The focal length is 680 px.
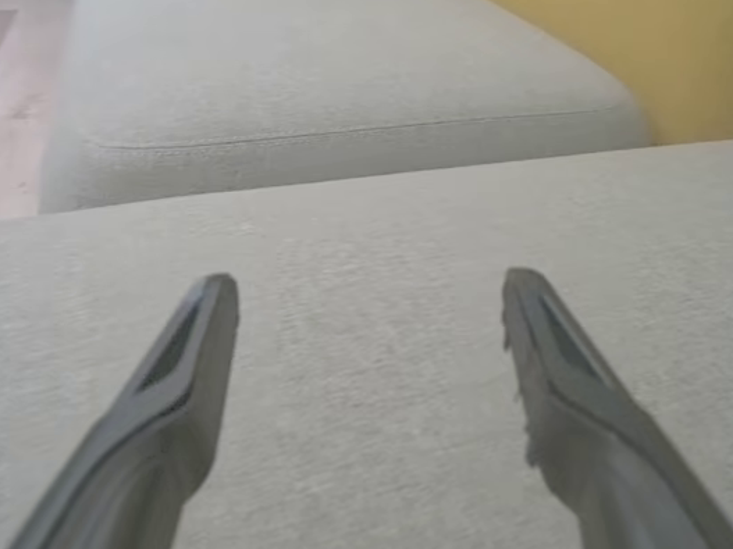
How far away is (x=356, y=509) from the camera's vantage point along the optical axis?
205mm

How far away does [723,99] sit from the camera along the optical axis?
0.634m

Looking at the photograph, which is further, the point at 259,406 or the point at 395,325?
the point at 395,325

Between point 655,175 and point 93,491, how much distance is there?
0.402 m

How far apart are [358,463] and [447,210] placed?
0.178 m

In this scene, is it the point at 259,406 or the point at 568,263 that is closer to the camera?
the point at 259,406

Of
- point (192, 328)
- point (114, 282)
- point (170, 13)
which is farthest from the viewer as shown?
point (170, 13)

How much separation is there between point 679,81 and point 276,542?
641 millimetres

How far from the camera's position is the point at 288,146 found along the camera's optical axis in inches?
21.40

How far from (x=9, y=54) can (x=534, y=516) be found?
1883 millimetres

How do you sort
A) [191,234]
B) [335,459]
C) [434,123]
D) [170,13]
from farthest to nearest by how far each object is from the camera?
[170,13] > [434,123] > [191,234] > [335,459]

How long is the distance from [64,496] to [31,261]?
0.930 ft

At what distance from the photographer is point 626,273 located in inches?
12.07

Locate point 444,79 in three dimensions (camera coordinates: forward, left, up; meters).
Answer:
(0.609, -0.071, 0.178)

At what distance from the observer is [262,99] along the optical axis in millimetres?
559

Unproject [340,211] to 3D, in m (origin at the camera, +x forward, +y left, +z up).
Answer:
(0.361, 0.014, 0.034)

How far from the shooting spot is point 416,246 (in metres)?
0.325

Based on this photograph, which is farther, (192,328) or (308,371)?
(308,371)

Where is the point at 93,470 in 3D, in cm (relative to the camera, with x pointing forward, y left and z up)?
(7.0, 2.8, -2.0)

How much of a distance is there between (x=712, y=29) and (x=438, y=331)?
52.6 centimetres

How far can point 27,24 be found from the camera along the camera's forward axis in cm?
193.2

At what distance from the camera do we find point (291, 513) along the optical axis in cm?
20.2

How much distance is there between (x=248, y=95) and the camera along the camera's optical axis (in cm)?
56.2
